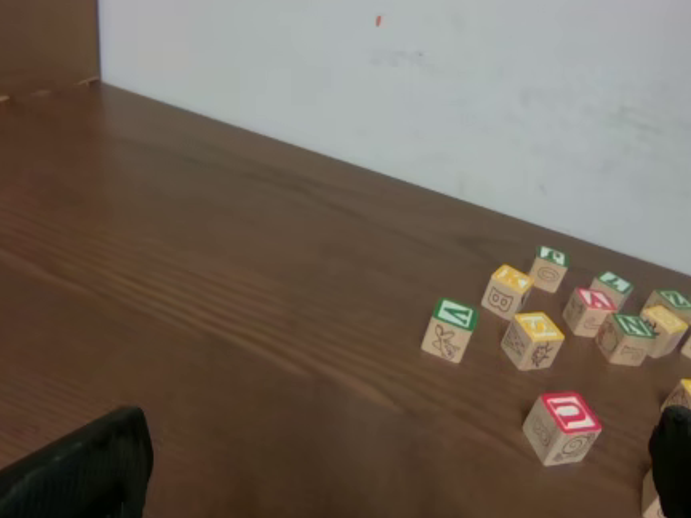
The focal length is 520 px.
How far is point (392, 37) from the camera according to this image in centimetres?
55.9

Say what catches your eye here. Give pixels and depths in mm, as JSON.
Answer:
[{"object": "white wall", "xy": [523, 75], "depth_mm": 530}]

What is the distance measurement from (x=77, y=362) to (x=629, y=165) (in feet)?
1.753

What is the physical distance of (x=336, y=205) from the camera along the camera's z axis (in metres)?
0.536

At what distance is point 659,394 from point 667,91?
12.12 inches

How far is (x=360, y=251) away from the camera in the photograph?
47.1 cm

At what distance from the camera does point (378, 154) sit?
0.625 meters

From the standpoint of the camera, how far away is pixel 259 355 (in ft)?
1.114

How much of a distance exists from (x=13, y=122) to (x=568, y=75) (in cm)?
56.8

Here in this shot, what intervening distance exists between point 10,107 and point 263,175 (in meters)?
0.277

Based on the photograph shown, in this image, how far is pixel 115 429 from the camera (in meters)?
0.092

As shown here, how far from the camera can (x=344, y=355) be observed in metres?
0.354

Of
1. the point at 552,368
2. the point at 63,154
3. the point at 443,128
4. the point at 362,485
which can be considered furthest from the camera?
the point at 443,128

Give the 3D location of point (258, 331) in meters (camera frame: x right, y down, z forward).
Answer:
(-0.057, 0.049, 0.358)

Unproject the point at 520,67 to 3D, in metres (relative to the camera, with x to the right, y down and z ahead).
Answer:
(0.185, -0.201, 0.528)

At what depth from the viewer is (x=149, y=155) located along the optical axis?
55.2 centimetres

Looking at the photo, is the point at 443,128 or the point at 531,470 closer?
the point at 531,470

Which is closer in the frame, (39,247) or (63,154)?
(39,247)
